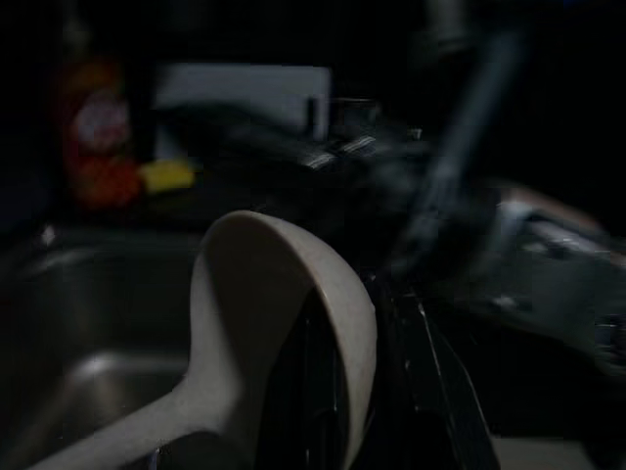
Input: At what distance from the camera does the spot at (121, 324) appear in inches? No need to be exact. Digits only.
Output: 22
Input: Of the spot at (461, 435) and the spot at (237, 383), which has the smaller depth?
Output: spot at (461, 435)
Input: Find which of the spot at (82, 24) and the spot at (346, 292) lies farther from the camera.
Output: spot at (82, 24)
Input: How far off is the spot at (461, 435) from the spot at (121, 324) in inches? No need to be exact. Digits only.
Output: 23
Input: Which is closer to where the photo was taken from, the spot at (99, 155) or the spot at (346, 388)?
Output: spot at (346, 388)
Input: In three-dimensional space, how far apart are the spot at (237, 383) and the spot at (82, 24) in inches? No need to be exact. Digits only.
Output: 22
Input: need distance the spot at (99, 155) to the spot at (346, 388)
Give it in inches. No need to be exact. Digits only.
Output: 22
